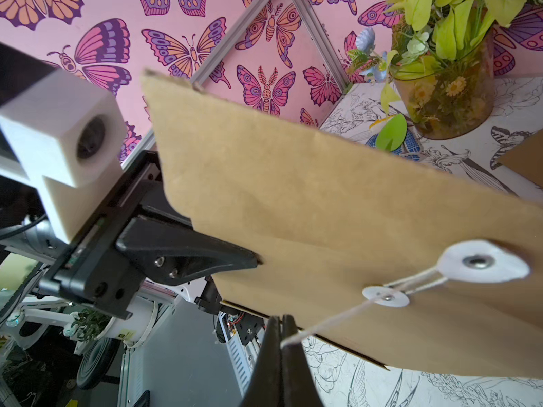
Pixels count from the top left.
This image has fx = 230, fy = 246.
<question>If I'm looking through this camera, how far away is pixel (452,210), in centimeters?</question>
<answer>approximately 6.2 centimeters</answer>
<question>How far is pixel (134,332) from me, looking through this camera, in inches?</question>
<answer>approximately 33.7 inches</answer>
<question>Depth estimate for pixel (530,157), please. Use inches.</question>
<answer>approximately 14.2 inches</answer>
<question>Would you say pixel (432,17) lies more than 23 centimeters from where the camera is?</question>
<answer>yes</answer>
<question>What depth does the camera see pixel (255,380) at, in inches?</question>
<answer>approximately 2.5 inches</answer>
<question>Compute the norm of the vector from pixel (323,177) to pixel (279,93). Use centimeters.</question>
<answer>approximately 82.2 centimeters</answer>
